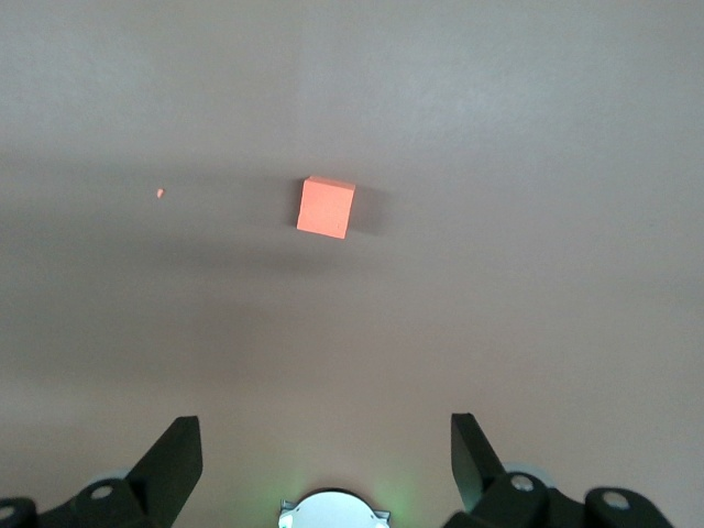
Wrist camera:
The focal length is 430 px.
Project the fingertip-to-orange block near 326,202 vector onto the approach axis: how long is it? No need to be exact.
357 millimeters
In which lateral direction, left or right, does the orange block near 326,202 sit relative to the gripper?
left
